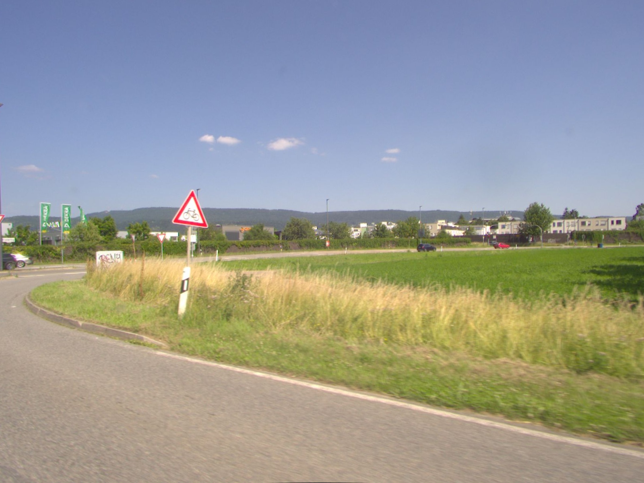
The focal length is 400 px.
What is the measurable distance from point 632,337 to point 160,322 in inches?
312

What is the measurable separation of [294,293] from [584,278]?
75.8 feet

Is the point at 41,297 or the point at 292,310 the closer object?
the point at 292,310

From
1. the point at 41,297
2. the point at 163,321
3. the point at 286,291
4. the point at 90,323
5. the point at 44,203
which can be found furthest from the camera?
the point at 44,203

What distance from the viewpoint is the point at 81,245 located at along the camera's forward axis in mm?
50700

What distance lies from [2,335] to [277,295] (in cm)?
517

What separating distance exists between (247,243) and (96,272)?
178 feet

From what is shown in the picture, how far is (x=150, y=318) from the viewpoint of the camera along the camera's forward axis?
25.6 ft

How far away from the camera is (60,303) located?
32.7ft

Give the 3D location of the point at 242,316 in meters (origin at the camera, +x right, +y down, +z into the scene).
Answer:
(-1.64, 1.48, 8.13)

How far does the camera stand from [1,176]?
30.6m

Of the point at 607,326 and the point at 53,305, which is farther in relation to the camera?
the point at 53,305

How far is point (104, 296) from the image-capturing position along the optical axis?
1186cm

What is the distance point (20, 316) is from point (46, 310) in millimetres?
640

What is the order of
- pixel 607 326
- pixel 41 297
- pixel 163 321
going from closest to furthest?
1. pixel 607 326
2. pixel 163 321
3. pixel 41 297

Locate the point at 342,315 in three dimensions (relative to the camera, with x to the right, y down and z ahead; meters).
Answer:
(0.38, 1.33, 7.36)

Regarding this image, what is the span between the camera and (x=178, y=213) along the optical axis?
8.06 metres

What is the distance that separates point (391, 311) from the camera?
722 cm

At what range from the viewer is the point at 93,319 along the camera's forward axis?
7.87 metres

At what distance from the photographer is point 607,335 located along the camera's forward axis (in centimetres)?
593

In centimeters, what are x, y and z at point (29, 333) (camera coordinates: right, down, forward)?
(-560, 169, 747)

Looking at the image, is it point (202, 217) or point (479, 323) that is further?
point (202, 217)

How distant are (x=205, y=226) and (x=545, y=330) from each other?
22.4 ft
